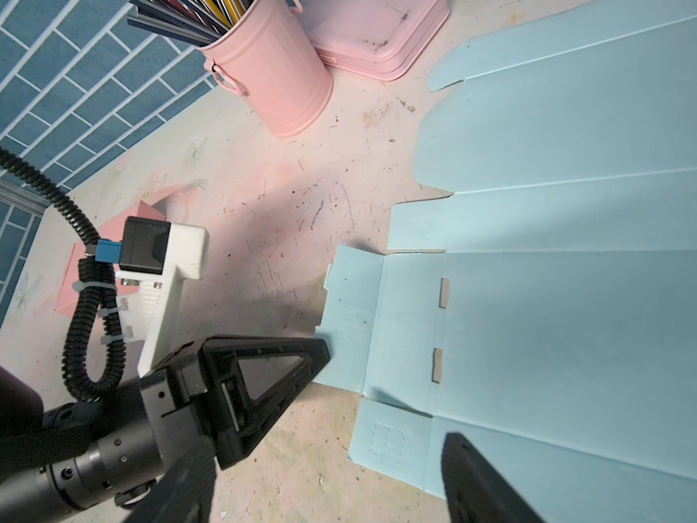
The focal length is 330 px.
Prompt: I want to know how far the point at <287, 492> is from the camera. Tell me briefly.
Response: 22.9 cm.

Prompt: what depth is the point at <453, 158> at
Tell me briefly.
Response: Roughly 26.6 cm from the viewpoint.

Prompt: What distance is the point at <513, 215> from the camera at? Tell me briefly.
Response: It's about 22.9 cm away.

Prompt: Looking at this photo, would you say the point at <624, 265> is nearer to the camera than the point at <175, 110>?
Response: yes

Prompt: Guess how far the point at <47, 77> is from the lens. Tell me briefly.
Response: Around 50.6 cm.

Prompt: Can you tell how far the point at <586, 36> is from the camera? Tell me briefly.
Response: Estimated at 25.4 cm.

